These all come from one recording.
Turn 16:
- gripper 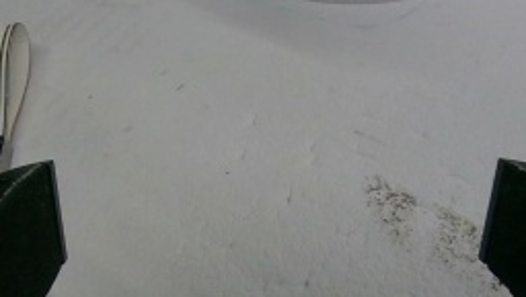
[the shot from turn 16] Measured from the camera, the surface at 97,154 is 185 mm away.
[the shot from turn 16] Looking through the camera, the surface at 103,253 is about 156 mm away.
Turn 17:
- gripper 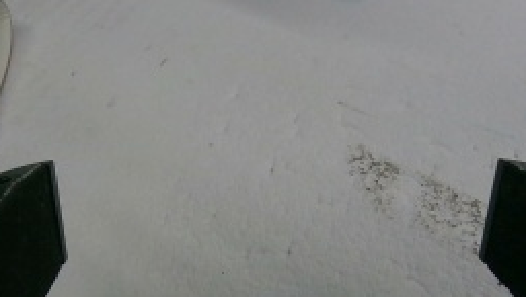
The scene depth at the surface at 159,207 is 158 mm.
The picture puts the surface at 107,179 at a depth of 167 mm.
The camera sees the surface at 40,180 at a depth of 80 mm.
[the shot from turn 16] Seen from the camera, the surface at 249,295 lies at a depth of 144 mm.
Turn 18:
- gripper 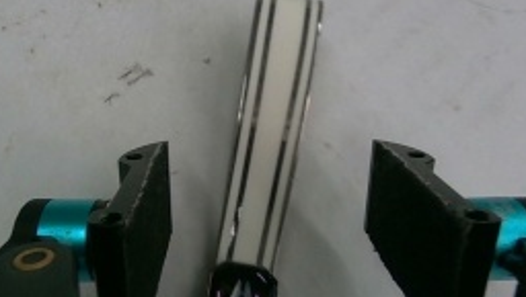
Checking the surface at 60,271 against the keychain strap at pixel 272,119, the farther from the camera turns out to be the keychain strap at pixel 272,119.
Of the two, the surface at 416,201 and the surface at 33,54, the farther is the surface at 33,54.
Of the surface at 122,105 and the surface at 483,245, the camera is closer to the surface at 483,245.
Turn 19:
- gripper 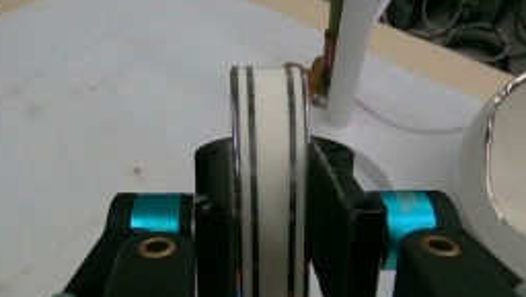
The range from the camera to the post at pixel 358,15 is 283 mm.
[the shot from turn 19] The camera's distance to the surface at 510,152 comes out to 285 mm.
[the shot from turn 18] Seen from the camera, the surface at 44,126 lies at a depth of 115 mm.
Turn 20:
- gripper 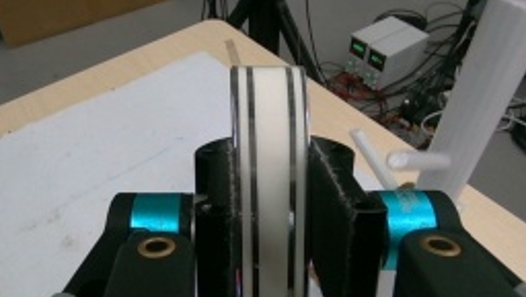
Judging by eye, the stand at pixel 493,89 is 158 mm from the camera.
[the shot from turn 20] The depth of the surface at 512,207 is 1226 mm.
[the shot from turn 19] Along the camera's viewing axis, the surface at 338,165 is 91 mm out.
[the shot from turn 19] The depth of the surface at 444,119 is 377 mm.
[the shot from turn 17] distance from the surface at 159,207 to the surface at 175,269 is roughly 25 mm
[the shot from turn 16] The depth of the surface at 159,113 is 199 mm.
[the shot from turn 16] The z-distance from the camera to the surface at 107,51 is 230 mm.
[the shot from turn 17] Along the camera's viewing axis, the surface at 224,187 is 162 mm out.
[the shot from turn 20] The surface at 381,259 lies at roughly 77 mm from the camera.
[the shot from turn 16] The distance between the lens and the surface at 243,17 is 242 mm.
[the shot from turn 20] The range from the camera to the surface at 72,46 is 1775 mm.
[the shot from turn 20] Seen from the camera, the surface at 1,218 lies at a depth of 395 mm.
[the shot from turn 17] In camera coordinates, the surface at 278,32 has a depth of 216 mm.
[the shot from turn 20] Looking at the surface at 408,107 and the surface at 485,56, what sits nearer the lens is the surface at 485,56.
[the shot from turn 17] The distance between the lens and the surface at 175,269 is 143 mm.
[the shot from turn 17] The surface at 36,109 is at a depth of 192 mm.
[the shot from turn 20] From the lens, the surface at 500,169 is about 1323 mm away.
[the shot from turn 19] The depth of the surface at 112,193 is 314 mm.
